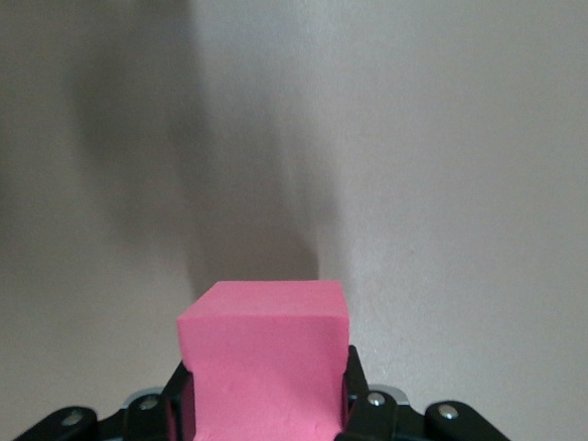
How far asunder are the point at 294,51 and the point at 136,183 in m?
0.118

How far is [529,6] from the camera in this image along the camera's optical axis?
0.726 ft

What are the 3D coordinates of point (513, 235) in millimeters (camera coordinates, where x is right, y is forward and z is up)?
(128, 224, -9)

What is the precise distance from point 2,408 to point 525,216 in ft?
1.060

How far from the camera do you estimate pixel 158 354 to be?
22.6cm

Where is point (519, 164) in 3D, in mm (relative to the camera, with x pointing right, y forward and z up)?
(131, 223, 32)

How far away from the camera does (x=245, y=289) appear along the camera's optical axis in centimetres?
17.2

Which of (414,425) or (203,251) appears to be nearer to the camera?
(414,425)

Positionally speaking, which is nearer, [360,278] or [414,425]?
[414,425]

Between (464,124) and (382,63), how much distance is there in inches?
2.33

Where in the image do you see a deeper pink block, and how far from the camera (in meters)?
[266, 364], 0.127 meters

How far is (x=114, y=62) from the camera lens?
0.223m

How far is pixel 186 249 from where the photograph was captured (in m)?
0.225

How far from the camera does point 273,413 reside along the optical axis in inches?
5.02

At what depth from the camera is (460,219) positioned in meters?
0.224

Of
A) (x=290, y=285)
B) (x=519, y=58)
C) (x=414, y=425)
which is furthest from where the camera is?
(x=519, y=58)

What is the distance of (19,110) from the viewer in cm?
22.3

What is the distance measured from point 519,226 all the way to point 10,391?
12.22 inches
